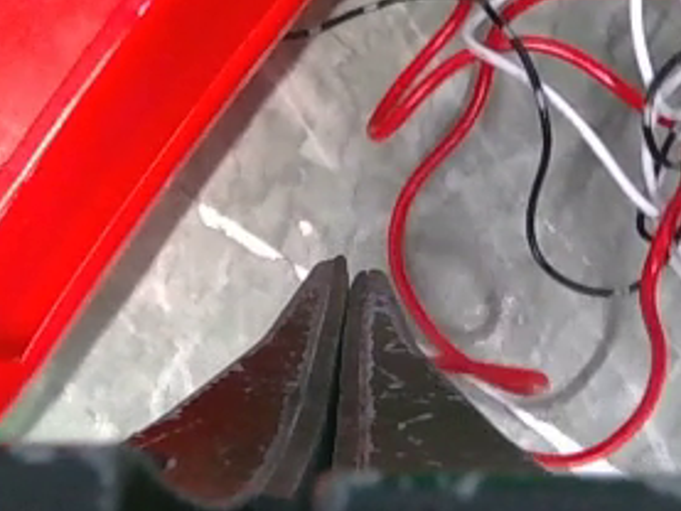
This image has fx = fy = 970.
1. Give me the range from the camera to the point at (136, 249). Use centimeters. Number only.
19.8
2. Which is the more distant of the point at (156, 350) and the point at (20, 170)?
point at (156, 350)
3. depth from camera for the point at (266, 310)
Use centimeters. Number only.
20.0
4. From the camera, how far is the point at (121, 377), in centimeters? Number only.
20.3
5. How much distance separates the camera from the point at (596, 246), in centimeters? Number only.
19.7
6. If you measured straight from the point at (156, 350) to the point at (20, 170) with a ruler, what would you get, in centimeters? Number only.
6.3
